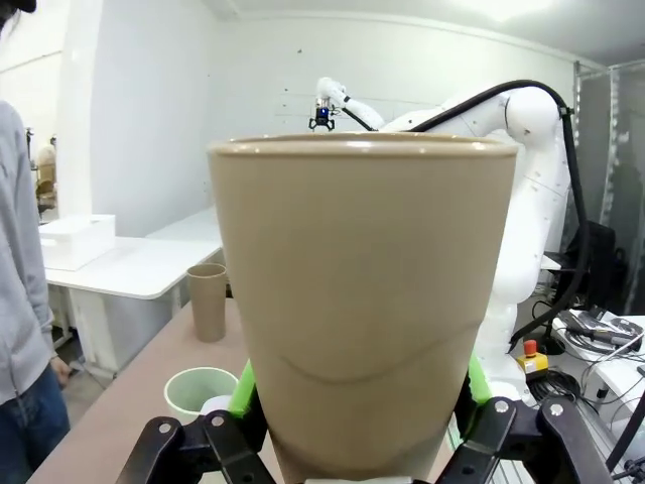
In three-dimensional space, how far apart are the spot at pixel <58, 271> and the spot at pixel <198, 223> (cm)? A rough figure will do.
Approx. 123 centimeters
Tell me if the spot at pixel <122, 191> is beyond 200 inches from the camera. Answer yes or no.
No
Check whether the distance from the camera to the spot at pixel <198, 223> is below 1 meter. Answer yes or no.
No
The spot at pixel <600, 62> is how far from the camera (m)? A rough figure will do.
Approx. 2.59 meters
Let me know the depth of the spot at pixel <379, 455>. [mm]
Approx. 91 millimeters
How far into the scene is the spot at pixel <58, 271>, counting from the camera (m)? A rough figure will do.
Approx. 1.12 meters
